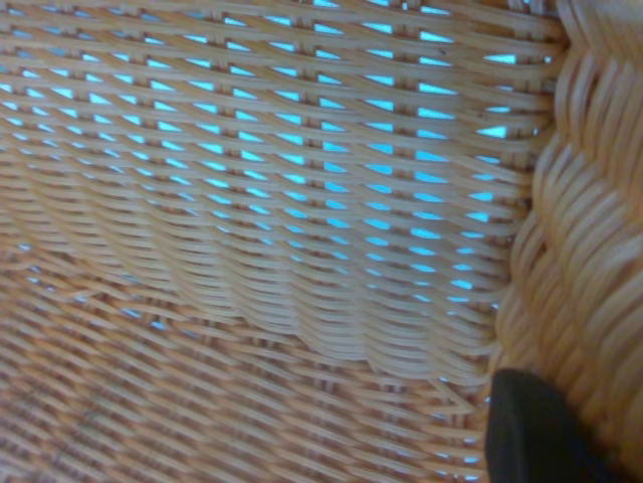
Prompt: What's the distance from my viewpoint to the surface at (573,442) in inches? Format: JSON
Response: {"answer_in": 4}

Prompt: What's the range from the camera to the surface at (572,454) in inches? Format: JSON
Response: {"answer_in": 4}

